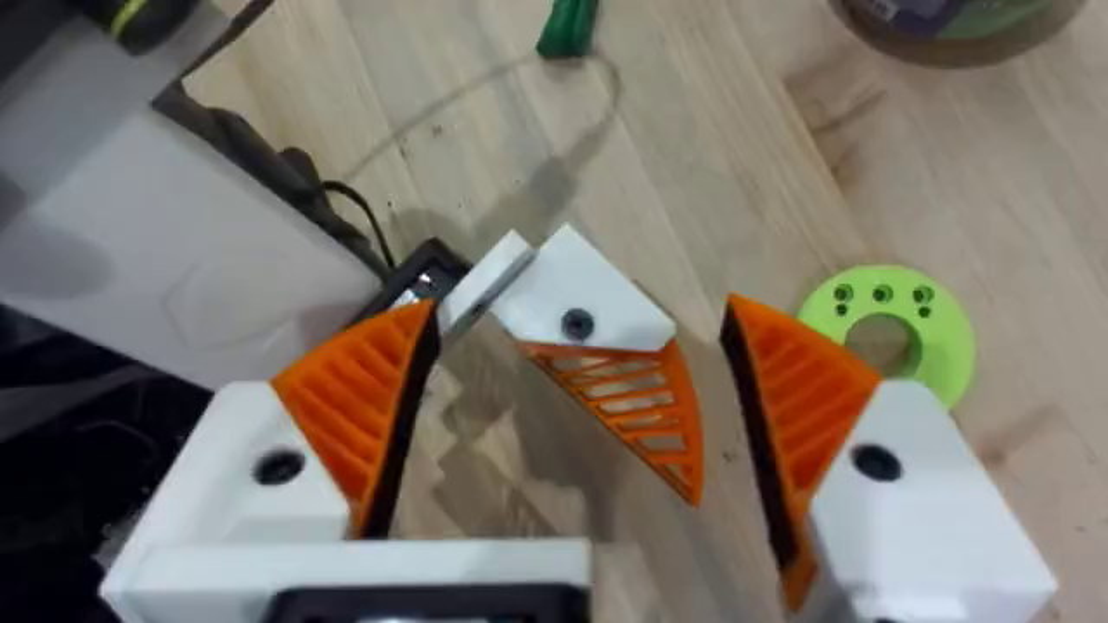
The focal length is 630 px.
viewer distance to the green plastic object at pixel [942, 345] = 32.7 cm
